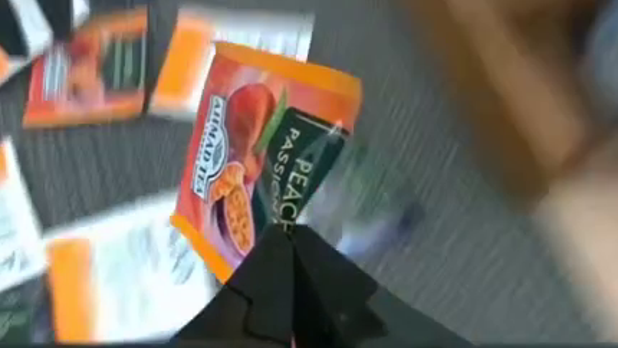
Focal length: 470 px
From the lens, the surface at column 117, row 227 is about 227 millimetres away.
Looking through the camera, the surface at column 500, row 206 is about 224 millimetres away.
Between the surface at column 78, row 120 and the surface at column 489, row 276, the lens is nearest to the surface at column 489, row 276.
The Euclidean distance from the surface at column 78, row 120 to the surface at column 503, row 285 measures 232 millimetres.
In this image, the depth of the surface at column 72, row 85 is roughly 261 millimetres.
